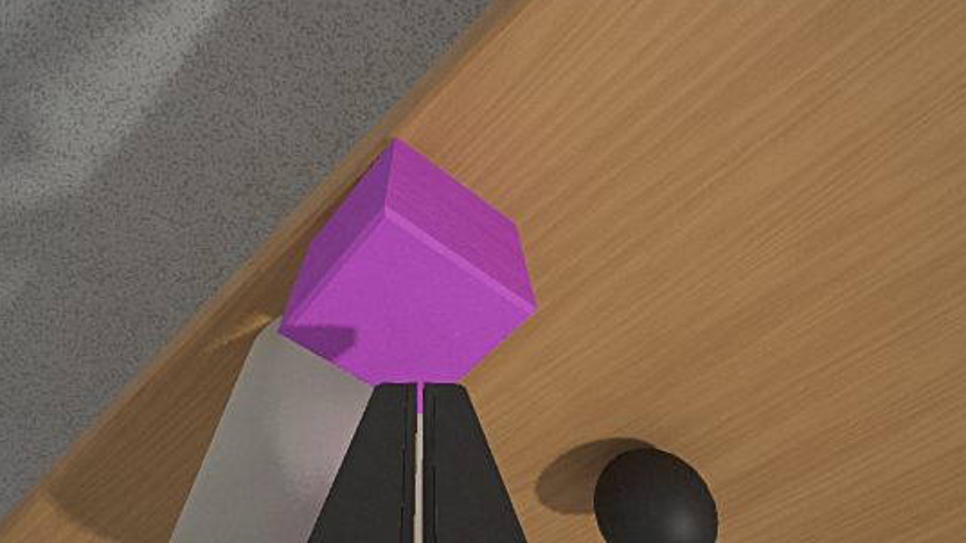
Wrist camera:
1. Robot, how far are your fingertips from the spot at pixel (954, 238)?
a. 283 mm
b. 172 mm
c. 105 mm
b
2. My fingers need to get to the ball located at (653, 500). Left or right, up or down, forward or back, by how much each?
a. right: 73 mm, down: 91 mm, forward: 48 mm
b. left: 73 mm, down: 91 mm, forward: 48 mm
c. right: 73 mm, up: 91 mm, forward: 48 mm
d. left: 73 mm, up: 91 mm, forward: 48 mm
a
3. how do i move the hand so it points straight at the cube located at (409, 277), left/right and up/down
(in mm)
left: 3 mm, up: 3 mm
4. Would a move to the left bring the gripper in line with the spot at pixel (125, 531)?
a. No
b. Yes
b
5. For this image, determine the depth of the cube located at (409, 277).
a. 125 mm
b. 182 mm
a
